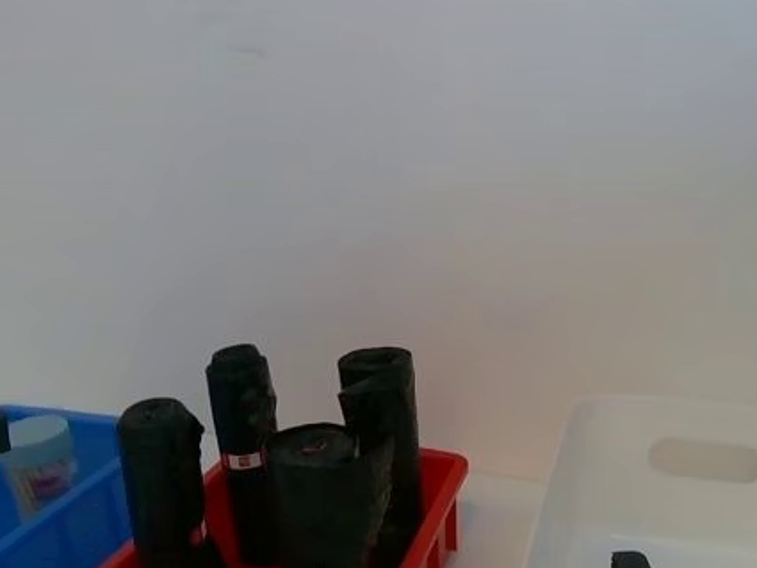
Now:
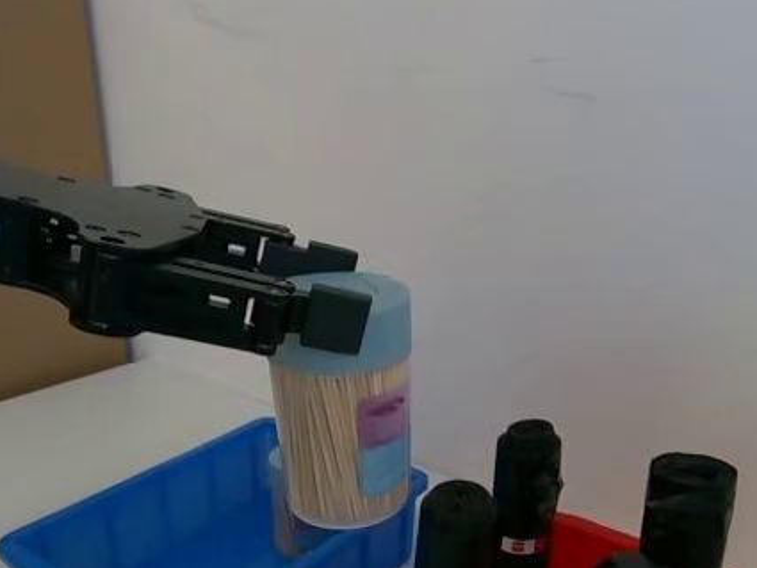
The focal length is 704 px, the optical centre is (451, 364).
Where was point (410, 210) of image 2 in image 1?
[115, 178]
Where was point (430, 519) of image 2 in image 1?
[125, 435]
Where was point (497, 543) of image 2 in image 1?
[225, 462]
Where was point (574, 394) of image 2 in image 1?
[302, 330]
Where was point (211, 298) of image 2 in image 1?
moved
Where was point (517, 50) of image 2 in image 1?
[184, 10]
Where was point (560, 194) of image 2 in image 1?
[251, 145]
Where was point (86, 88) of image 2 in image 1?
out of view
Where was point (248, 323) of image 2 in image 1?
moved
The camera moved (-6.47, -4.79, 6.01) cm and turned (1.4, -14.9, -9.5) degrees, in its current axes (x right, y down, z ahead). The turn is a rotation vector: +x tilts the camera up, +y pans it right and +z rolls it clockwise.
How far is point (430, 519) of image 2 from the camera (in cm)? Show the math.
In image 1: (125, 435)
Lens distortion: small
Without the rotation = (125, 435) rotated by (-1.4, 14.9, 9.5) degrees = (319, 410)
Parallax in x = 319 - 430 = -111 px
Pixels from centre = 319 - 451 = -132 px
Depth = (focal length · move right - pixels from centre · move ahead) / parallax = (704 · (-6.47) - (-132) · 6.01) / (-111) = (-4554.88 - (-793.32)) / (-111) = -3761.56 / (-111) = 33.9 cm
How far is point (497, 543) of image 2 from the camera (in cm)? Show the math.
In image 1: (225, 462)
Lens distortion: small
Without the rotation = (225, 462) rotated by (-1.4, 14.9, 9.5) degrees = (401, 452)
Parallax in x = 401 - 497 = -96 px
Pixels from centre = 401 - 451 = -50 px
Depth = (focal length · move right - pixels from centre · move ahead) / parallax = (704 · (-6.47) - (-50) · 6.01) / (-96) = (-4554.88 - (-300.5)) / (-96) = -4254.38 / (-96) = 44.3 cm
